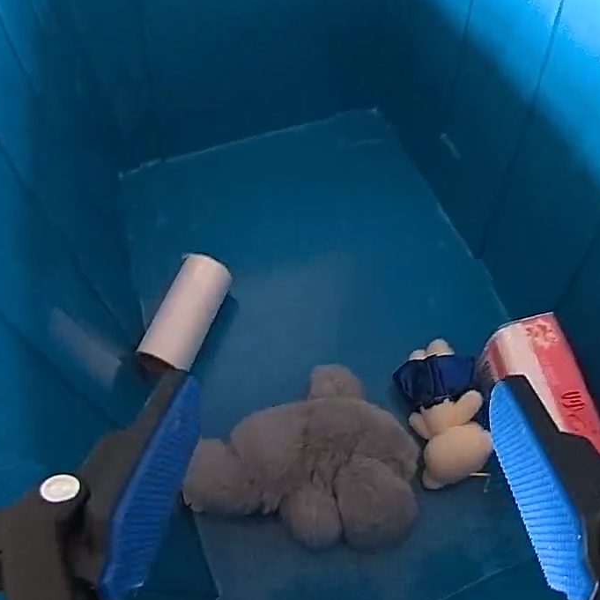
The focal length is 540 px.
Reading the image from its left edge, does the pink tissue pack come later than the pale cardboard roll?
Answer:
Yes.
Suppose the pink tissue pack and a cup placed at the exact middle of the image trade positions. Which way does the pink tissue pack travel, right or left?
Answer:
Left.
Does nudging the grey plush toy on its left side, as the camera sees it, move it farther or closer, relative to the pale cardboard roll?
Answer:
Farther.
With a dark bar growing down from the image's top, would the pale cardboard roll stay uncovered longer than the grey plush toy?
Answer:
No.
